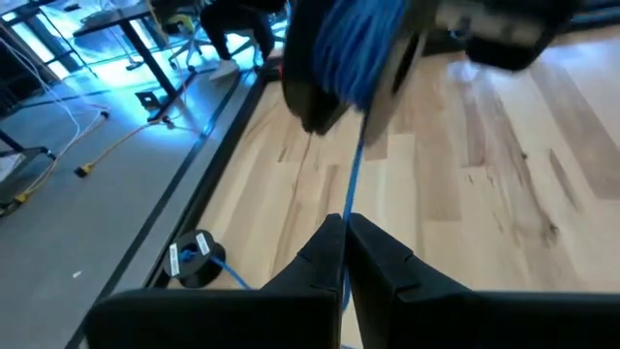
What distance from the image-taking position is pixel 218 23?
271.8cm

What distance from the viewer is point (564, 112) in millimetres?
423

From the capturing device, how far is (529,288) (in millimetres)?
289

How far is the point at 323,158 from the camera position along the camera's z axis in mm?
495

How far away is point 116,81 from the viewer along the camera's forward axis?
359.4 centimetres

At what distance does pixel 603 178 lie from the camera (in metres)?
0.343

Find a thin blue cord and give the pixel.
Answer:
(354, 174)

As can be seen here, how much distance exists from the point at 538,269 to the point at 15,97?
5.230m

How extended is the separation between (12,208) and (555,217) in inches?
129.22

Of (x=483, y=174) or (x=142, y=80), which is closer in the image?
(x=483, y=174)

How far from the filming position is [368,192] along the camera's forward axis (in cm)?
42.2

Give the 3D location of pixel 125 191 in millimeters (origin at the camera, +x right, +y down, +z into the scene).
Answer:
(-1265, 92, 2104)

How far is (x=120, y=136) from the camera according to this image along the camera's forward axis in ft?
8.974

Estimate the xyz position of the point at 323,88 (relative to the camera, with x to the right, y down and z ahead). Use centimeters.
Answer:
(0.4, -3.7, 13.1)

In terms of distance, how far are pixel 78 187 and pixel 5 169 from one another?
824 millimetres

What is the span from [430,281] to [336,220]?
4.1 cm

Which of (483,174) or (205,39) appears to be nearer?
(483,174)

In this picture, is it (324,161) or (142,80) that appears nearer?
(324,161)
